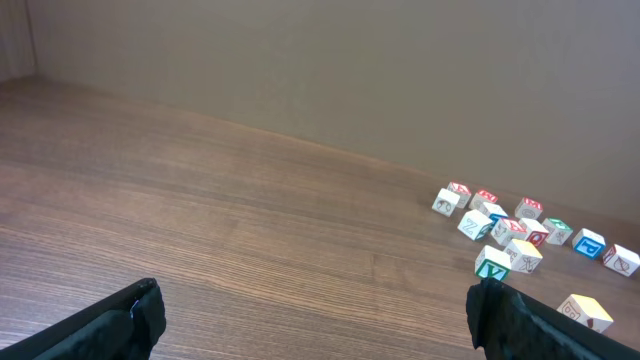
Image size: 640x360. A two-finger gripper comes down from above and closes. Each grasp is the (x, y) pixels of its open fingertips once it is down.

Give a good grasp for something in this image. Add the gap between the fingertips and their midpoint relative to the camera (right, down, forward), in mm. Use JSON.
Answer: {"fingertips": [[467, 259], [510, 279]], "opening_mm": 53, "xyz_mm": [207, 110, 399]}

